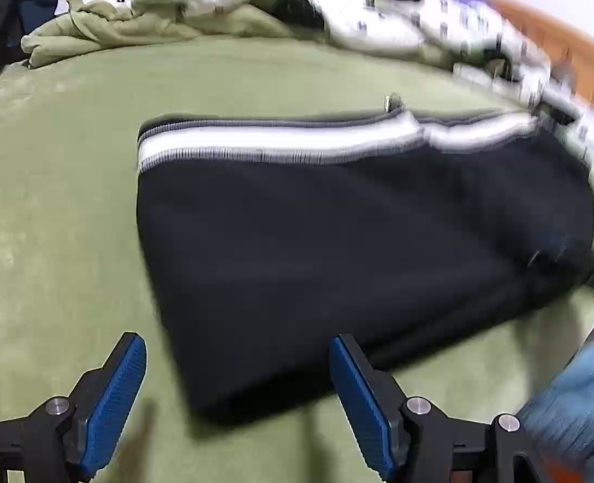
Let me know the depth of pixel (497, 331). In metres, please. 0.201 m
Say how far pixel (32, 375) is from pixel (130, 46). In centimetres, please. 77.0 cm
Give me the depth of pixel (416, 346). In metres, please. 0.169 m
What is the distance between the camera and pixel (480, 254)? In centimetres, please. 21.4 cm
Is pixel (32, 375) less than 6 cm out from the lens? No
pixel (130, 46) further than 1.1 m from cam No
